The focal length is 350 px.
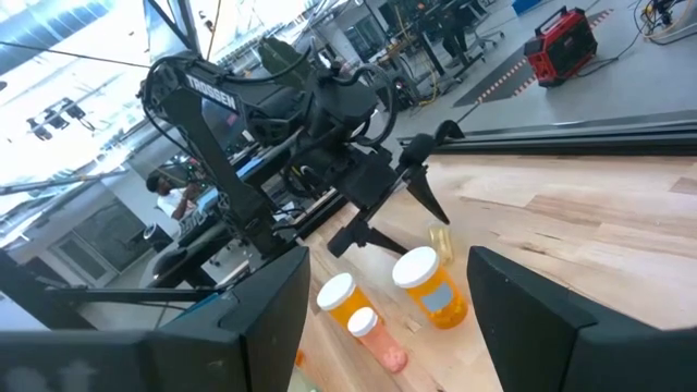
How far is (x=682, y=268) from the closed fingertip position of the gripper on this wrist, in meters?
0.255

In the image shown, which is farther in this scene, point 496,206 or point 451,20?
point 451,20

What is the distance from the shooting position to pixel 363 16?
4614mm

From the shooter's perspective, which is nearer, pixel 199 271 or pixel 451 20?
pixel 199 271

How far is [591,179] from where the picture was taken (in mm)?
364

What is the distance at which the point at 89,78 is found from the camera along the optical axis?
12.863 ft

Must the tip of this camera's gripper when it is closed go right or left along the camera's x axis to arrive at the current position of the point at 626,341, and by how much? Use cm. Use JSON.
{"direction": "right", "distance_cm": 2.8}

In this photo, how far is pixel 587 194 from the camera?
351 mm

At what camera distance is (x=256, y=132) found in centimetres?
45.4

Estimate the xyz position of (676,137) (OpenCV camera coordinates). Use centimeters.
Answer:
(29.6, -5.3, 31.7)

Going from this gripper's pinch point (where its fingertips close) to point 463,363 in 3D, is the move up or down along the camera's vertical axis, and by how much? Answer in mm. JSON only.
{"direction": "down", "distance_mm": 117}

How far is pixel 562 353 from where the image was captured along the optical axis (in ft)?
0.198

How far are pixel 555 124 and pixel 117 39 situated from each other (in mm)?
4350

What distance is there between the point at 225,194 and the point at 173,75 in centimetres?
23.5

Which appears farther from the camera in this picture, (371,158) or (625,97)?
(625,97)

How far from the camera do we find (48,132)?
12.752 ft

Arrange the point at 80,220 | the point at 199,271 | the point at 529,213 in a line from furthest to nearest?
the point at 80,220 → the point at 199,271 → the point at 529,213

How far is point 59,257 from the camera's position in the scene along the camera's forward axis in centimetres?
400.0

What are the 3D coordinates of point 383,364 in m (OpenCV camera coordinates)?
(0.029, 0.153, 0.319)

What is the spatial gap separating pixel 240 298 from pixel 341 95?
1.074 ft

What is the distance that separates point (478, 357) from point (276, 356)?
0.252m

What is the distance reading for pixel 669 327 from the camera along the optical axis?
216 millimetres

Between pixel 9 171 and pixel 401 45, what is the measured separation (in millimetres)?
4821

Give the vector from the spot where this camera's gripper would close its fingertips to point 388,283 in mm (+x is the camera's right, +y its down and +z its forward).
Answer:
(35, 91, 332)

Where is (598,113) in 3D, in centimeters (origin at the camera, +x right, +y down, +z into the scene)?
(152.4, -51.1, 215.2)

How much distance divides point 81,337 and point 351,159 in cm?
39.1

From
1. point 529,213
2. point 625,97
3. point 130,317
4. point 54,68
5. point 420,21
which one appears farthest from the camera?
point 420,21
